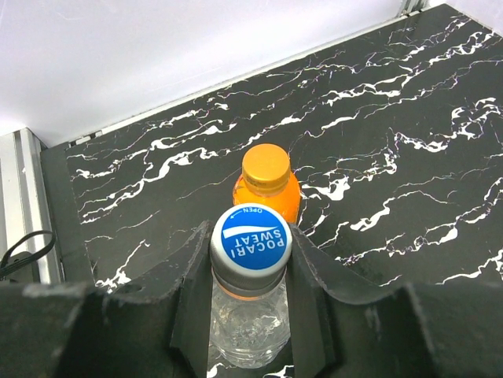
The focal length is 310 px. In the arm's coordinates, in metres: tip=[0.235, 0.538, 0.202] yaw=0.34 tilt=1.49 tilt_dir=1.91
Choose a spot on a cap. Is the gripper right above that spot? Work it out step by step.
Cap: pixel (250, 250)
Going straight down, the gripper lands at: (263, 321)
Error right in the image ≈ 0.002 m
Error up in the image ≈ -0.024 m (measured parallel to the ground, though from here the point appears above the landing spot)
Image right, in the arm's axes = (cos(yaw), sin(yaw)) = (cos(0.34), sin(0.34)) = (0.943, 0.333)
Image up, in the arm's axes = (-sin(yaw), cos(yaw)) = (-0.333, 0.943)
Move = error right × image right + error up × image up = 0.002 × (0.943, 0.333) + (-0.024) × (-0.333, 0.943) = (0.010, -0.022) m
Target = tip + move = (0.235, 0.538) + (0.010, -0.022) = (0.245, 0.516) m
Length of the move = √(0.010² + (-0.022)²) = 0.024 m
Lined up (within 0.02 m)? 0.024 ≥ 0.02, so no
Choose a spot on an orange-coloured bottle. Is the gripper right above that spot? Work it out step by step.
Orange-coloured bottle: pixel (268, 183)
Going straight down, the gripper lands at: (263, 321)
Error right in the image ≈ 0.010 m
Error up in the image ≈ 0.077 m
Image right, in the arm's axes = (cos(yaw), sin(yaw)) = (cos(0.34), sin(0.34)) = (0.943, 0.333)
Image up, in the arm's axes = (-sin(yaw), cos(yaw)) = (-0.333, 0.943)
Move = error right × image right + error up × image up = 0.010 × (0.943, 0.333) + 0.077 × (-0.333, 0.943) = (-0.016, 0.076) m
Target = tip + move = (0.235, 0.538) + (-0.016, 0.076) = (0.219, 0.614) m
Length of the move = √((-0.016)² + 0.076²) = 0.078 m
Lined up (within 0.02 m)? 0.078 ≥ 0.02, so no
